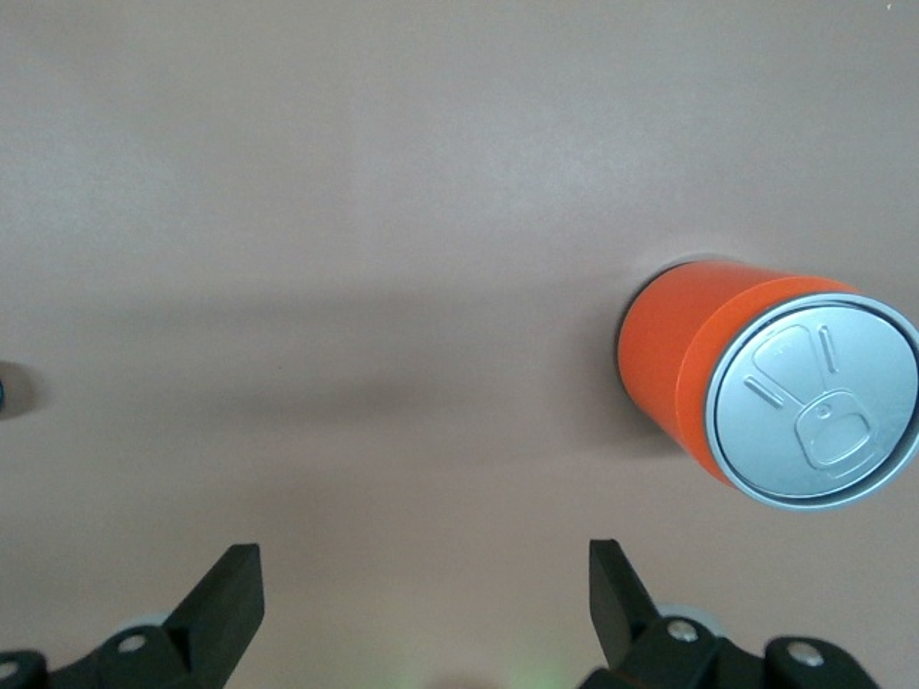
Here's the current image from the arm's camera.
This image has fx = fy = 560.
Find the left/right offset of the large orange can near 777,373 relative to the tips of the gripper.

Right by 235 millimetres.

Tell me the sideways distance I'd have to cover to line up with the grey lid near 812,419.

Right by 264 millimetres.

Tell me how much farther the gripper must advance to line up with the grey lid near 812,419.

230 millimetres.

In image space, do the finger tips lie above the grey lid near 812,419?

No.

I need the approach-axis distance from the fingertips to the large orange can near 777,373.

228 millimetres.

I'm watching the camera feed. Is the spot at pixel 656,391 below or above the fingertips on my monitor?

Above.

